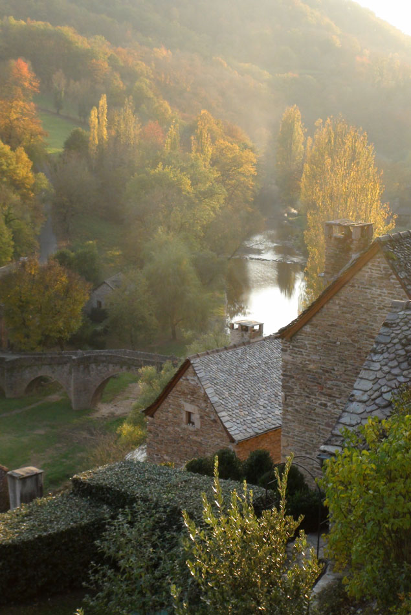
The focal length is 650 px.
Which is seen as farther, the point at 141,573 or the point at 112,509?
the point at 112,509

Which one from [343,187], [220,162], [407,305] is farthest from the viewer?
[220,162]

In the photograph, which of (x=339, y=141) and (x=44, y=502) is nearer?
(x=44, y=502)

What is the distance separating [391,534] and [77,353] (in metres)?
33.2

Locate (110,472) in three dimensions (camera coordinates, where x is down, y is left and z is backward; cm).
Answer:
(288, 166, -1123)

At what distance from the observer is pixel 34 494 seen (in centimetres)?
1249

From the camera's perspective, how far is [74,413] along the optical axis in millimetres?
36750

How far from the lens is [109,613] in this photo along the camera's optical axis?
8930 millimetres

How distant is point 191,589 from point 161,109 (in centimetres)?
7798

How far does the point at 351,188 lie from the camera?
100ft

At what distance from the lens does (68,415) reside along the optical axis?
36531 millimetres

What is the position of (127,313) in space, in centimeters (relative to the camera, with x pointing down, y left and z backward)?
(35, 501, -4166)

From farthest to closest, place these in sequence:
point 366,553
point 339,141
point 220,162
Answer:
point 220,162
point 339,141
point 366,553

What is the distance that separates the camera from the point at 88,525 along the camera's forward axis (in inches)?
393

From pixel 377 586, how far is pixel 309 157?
131 feet

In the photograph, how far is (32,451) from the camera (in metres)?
30.9

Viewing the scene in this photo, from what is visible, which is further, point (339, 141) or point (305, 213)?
point (305, 213)

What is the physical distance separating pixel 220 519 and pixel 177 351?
118ft

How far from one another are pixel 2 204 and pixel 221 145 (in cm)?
2385

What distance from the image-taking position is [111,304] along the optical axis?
42688mm

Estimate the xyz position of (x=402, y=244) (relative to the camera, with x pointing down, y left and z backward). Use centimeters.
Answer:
(-112, -351, -1151)

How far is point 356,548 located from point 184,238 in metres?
44.9

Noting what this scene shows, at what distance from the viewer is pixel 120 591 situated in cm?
660
